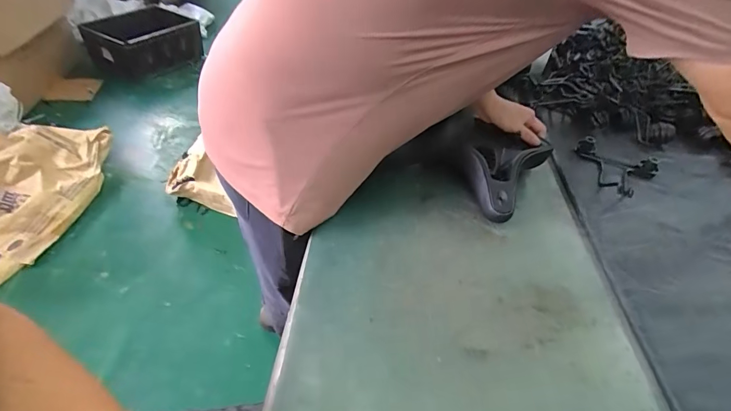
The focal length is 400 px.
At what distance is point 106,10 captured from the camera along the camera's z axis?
2058 mm

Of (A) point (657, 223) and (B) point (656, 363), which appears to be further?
(A) point (657, 223)

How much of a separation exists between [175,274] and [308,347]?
3.473 ft

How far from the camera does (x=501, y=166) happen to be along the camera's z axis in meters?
0.722

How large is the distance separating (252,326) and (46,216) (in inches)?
32.71

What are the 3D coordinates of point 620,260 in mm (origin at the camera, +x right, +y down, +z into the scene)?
(400, 87, 625)

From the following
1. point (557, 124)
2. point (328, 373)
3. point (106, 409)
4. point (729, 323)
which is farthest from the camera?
point (557, 124)

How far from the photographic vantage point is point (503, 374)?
488 millimetres

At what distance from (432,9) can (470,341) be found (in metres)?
0.405

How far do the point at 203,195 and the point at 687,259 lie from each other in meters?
1.397

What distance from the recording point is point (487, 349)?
1.712 feet

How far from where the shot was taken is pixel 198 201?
148.9 centimetres

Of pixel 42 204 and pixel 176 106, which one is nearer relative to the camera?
pixel 42 204

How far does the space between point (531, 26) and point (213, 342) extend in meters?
1.204

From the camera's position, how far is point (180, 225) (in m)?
1.499

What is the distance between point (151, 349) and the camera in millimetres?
1234

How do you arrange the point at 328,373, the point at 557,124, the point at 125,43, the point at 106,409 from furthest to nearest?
the point at 125,43, the point at 557,124, the point at 328,373, the point at 106,409

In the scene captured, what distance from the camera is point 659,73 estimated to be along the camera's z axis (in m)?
0.987

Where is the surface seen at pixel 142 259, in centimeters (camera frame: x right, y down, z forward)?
(-78.7, 19.1, 140.9)

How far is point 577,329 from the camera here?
0.553 meters

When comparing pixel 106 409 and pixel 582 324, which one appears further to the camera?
pixel 582 324

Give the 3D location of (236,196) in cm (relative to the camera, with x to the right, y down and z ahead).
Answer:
(-20.7, -1.5, 63.6)

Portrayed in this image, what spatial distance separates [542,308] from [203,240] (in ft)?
4.057
